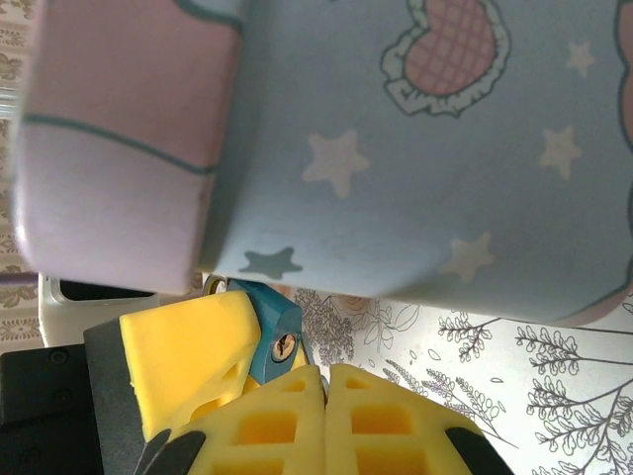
how far away is the surface at (368, 429) from the camera in this shot
Report lengths in cm. 7.2 cm
How far off is the surface at (258, 322) from whoever took this picture (cm)? 10.3 cm
need distance the surface at (137, 274) to the surface at (288, 138)
Report lengths in cm. 3.0 cm
Is the surface at (137, 274) less than 14 cm from the camera? Return a boolean. true
is the surface at (62, 140) more distant from the lens than the surface at (356, 424)
Return a boolean. false
